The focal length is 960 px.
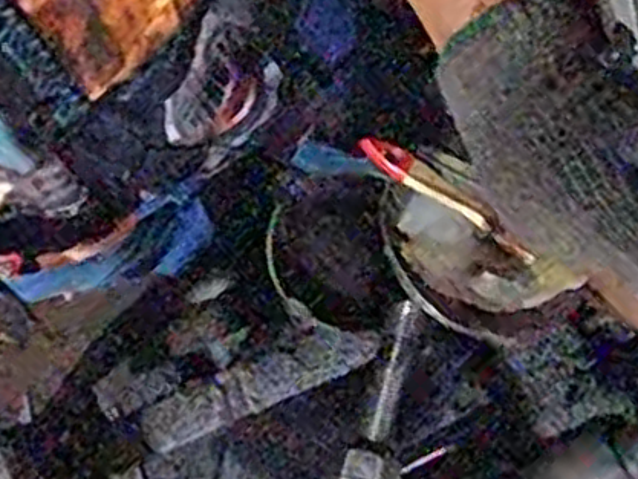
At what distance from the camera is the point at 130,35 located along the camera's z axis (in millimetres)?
351

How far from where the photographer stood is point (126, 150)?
0.460 metres

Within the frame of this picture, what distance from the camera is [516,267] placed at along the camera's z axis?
2.159ft

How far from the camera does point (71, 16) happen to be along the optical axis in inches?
12.57

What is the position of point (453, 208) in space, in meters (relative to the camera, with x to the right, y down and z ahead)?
(0.094, -0.022, 0.663)

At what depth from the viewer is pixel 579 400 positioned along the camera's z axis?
0.649 meters

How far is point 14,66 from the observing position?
30.8 centimetres

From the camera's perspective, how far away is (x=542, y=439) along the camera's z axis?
644 mm

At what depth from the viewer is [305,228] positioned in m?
0.698

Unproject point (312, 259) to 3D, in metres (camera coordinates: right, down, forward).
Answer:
(-0.003, 0.014, 0.701)

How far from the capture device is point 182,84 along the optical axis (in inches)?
18.45
